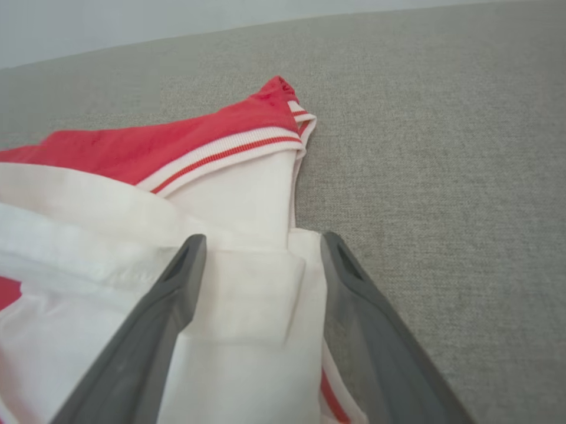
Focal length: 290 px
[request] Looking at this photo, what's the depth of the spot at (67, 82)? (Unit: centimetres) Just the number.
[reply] 28.3
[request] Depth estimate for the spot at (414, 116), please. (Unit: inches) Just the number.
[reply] 6.8
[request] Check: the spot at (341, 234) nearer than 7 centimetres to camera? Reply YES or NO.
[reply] NO
